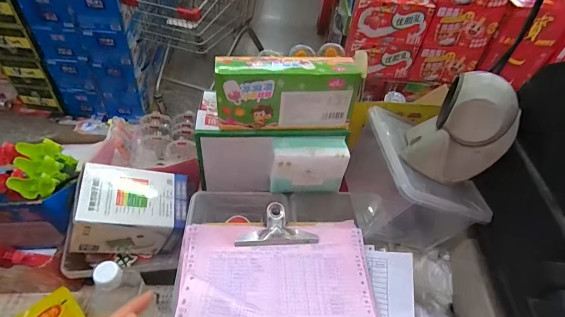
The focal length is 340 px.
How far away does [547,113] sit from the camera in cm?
42.3

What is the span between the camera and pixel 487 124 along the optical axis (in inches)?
16.35

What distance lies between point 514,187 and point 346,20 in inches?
61.89

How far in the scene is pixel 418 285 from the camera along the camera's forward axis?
0.512 meters

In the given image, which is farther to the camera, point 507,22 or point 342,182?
point 507,22

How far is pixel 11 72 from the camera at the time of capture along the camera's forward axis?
1.635 m

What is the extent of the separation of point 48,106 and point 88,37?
587mm

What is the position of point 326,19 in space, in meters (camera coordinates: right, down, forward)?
(0.308, -0.979, 2.404)

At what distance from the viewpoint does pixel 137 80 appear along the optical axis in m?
1.711

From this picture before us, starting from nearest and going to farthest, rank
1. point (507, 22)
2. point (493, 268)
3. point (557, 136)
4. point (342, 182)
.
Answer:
point (557, 136)
point (493, 268)
point (342, 182)
point (507, 22)

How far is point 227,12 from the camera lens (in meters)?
1.619

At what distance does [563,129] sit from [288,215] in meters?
0.376

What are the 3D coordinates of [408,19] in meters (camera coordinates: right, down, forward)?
(0.583, -0.643, 1.578)

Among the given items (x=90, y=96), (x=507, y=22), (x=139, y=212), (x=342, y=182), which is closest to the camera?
(x=139, y=212)

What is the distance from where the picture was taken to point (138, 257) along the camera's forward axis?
605mm

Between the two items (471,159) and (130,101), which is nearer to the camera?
(471,159)

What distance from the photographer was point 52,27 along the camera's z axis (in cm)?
146.8

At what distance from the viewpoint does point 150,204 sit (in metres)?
0.539

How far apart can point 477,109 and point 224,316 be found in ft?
1.211

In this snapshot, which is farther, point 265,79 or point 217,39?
point 217,39

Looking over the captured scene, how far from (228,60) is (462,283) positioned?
19.13 inches

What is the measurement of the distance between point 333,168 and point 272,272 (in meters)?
0.183

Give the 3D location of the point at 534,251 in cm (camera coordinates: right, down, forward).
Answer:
(29.7, 11.0, 40.3)
